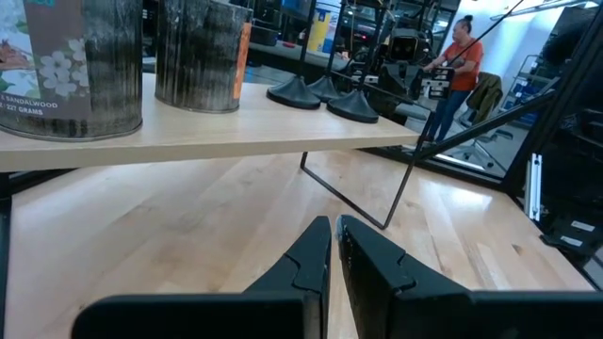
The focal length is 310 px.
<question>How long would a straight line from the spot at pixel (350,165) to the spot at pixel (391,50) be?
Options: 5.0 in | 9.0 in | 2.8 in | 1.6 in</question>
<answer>9.0 in</answer>
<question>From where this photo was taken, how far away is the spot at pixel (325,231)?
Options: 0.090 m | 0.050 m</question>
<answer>0.090 m</answer>
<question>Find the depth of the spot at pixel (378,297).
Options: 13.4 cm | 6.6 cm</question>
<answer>6.6 cm</answer>
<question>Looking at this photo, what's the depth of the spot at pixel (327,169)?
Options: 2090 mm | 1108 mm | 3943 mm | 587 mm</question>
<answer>587 mm</answer>
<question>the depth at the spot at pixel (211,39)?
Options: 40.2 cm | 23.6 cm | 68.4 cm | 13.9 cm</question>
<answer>23.6 cm</answer>
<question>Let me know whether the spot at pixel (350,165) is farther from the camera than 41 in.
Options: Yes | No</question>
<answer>No</answer>
